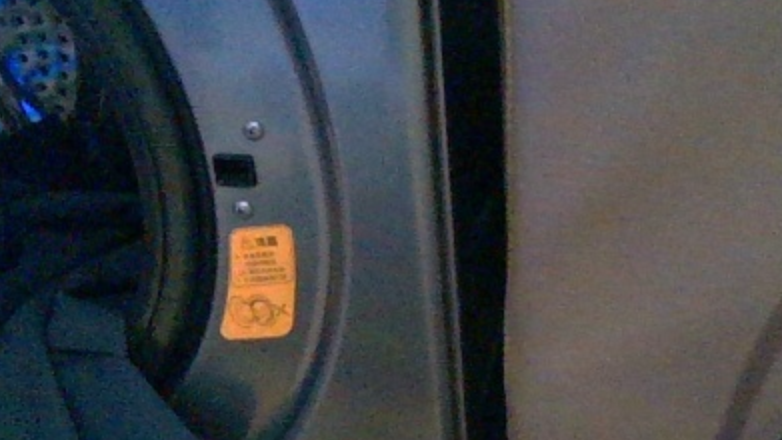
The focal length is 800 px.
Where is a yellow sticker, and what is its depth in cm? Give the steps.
Pixel: (263, 253)
Edges: (231, 281), (295, 285)
Span in pixels = √((295 − 231)² + (285 − 281)²) = 64 px
Actual span ≈ 3.2 cm
Depth = focal length × actual span / span in pixels = 800 × 3.2 / 64 = 40.0 cm
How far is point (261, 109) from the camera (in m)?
0.34
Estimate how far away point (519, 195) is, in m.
0.37
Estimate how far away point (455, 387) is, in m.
0.41
